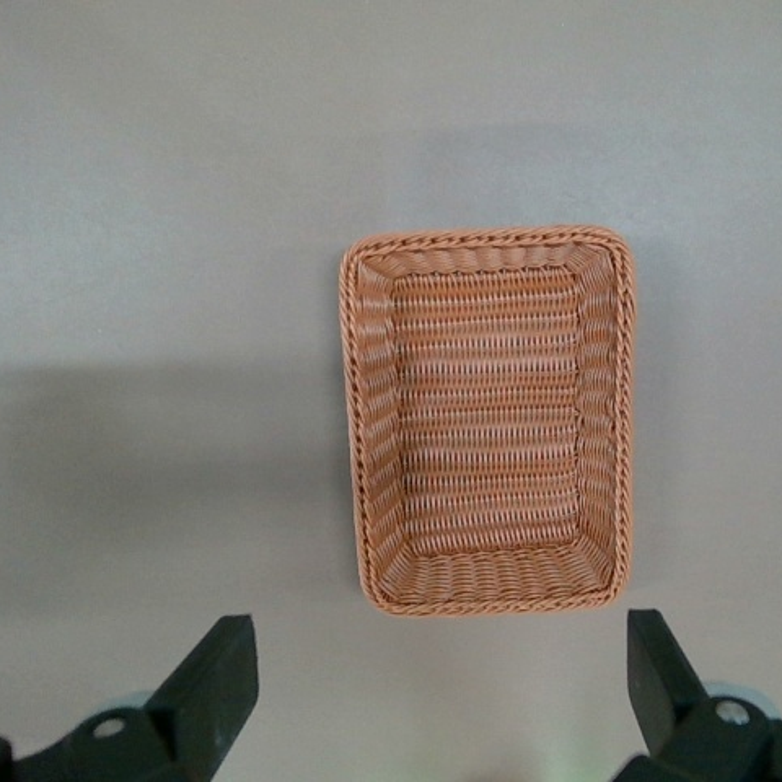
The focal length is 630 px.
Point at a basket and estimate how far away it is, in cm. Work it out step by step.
Location: (489, 338)
Edge pixels: (484, 231), (502, 610)
Size in the image = √((502 - 484)² + (610 - 231)²) = 379 px
Actual size ≈ 33.3 cm
Depth = focal length × actual size / size in the image = 630 × 33.3 / 379 = 55.4 cm
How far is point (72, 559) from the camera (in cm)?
63.1
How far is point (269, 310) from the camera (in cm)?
58.9
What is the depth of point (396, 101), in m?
0.556
